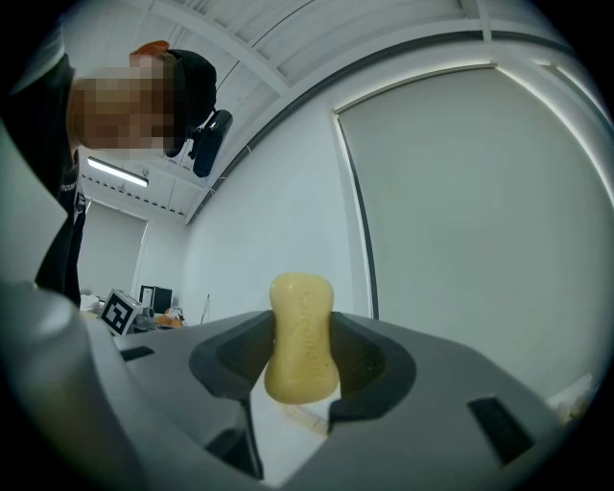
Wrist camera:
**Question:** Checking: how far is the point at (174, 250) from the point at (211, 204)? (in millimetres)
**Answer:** 2003 millimetres.

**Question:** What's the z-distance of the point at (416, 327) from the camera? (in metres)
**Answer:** 0.39 metres.

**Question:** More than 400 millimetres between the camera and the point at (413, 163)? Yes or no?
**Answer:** Yes.

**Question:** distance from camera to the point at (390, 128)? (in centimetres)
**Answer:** 62 centimetres.

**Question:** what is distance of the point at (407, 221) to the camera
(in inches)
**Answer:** 20 inches.

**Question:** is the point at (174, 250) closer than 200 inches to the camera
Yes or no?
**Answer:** Yes.

